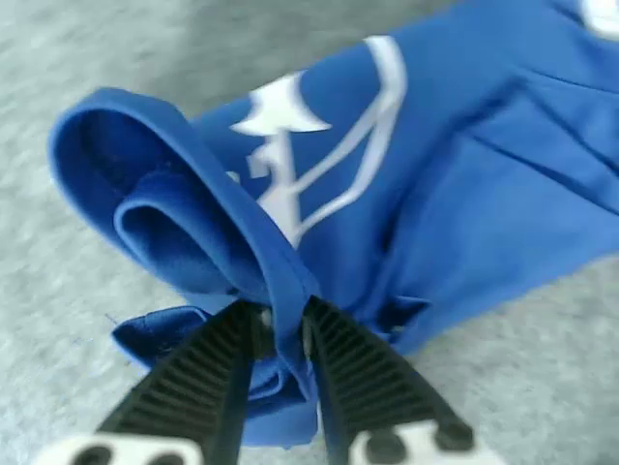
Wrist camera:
In this picture, how far from the camera is the spot at pixel 335,229? Answer: 181 millimeters
I'd like to know which is nearer the camera: the spot at pixel 21,286 or the spot at pixel 311,248. Answer: the spot at pixel 311,248
distance from camera to the blue shirt at 464,185? Answer: 176 millimeters
How far back from the lens is the spot at pixel 303,37? Answer: 203 millimeters
